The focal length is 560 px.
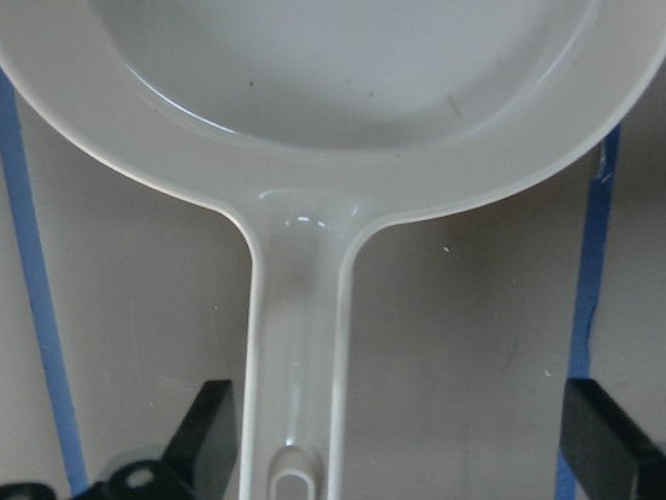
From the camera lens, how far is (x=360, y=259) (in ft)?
0.79

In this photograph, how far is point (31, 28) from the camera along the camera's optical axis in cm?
19.5

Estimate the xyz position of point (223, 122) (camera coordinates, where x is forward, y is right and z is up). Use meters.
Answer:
(0.223, -0.043, 0.050)

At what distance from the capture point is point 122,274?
24.6 centimetres

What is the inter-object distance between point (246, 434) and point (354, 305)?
7.4 cm

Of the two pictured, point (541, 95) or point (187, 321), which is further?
point (187, 321)

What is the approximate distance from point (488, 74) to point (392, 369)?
132 mm

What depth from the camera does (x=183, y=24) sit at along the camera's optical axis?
213mm

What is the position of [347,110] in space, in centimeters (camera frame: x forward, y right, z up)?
(22.0, 0.6, 5.4)

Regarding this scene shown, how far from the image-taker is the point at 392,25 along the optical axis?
210 millimetres

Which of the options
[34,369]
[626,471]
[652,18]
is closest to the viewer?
[626,471]

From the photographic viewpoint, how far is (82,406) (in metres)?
0.27

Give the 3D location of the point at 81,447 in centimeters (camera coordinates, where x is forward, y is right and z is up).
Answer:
(27.1, -12.0, -9.4)

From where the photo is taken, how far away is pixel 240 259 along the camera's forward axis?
0.24 metres

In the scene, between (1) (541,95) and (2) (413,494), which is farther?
(2) (413,494)

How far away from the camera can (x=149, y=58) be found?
0.22m

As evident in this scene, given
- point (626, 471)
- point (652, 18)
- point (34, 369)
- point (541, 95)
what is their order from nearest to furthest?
point (626, 471) → point (652, 18) → point (541, 95) → point (34, 369)

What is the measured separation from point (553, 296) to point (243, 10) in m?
0.17

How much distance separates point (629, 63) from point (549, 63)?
0.03 metres

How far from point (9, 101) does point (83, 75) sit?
45 millimetres

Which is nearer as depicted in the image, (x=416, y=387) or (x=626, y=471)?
(x=626, y=471)

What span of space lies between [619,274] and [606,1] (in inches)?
4.31

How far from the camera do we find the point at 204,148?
0.709ft
